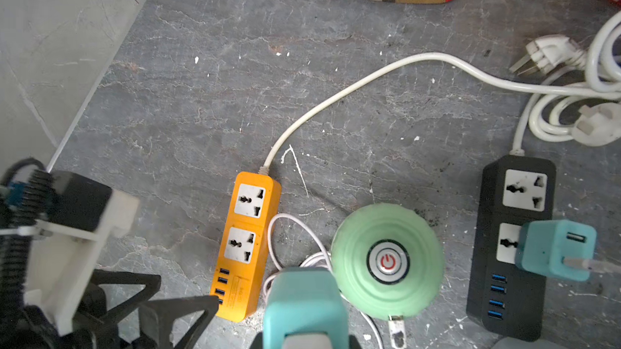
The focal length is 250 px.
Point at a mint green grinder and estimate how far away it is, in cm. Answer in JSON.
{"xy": [386, 248], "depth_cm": 17.7}
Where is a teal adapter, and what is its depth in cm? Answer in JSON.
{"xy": [551, 241], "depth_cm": 19.0}
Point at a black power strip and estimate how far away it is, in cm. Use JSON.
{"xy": [507, 291], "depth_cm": 22.8}
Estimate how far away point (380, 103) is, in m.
0.306
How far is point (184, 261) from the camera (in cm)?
33.0
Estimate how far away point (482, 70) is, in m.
0.287
